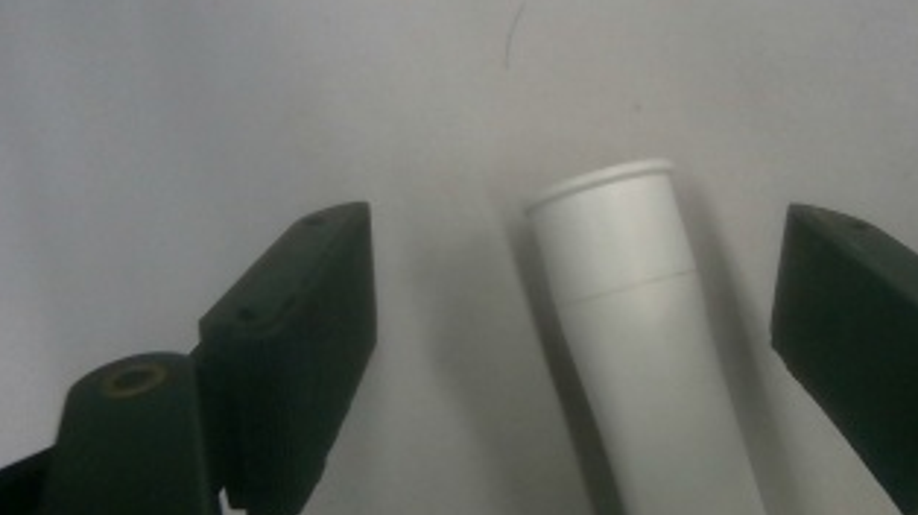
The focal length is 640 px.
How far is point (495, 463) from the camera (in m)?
0.115
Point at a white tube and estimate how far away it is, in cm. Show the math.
Location: (606, 217)
Endpoints: (586, 386), (713, 352)
Size in pixels = √((713 - 586)² + (386 - 352)²) = 131 px
Real size ≈ 2.0 cm
Distance from the camera = focal length · real size / size in pixels = 640 · 2.0 / 131 = 9.8 cm
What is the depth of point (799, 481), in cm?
11.3
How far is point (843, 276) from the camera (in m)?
0.079
